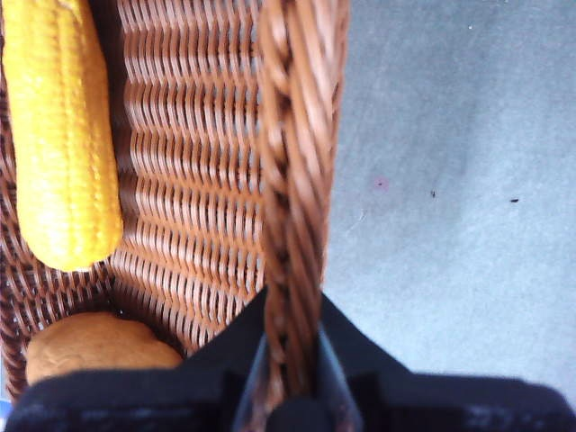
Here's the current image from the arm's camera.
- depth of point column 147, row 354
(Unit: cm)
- Close to 20.1 centimetres.
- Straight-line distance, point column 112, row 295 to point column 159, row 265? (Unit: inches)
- Just about 2.0 inches.
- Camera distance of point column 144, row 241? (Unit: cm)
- It's 20.9 centimetres away.
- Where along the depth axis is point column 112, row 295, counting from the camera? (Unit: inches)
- I'd say 9.2 inches.
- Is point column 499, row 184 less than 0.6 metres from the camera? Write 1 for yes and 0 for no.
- 1
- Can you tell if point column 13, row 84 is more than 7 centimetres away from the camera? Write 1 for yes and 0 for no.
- 1
